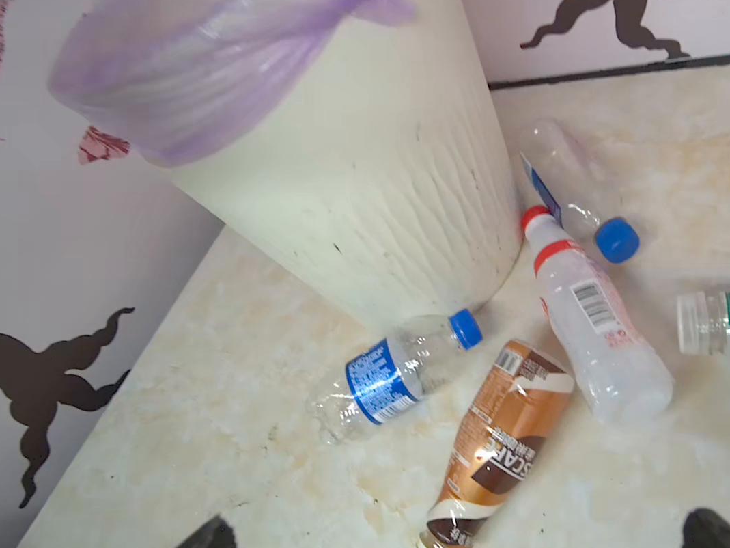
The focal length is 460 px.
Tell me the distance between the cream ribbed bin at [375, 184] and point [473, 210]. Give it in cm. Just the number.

10

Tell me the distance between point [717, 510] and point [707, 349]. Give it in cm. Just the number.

9

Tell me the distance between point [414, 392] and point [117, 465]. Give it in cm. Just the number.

39

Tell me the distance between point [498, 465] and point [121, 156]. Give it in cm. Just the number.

65

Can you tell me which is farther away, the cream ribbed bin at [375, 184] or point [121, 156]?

point [121, 156]

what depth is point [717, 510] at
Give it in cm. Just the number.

25

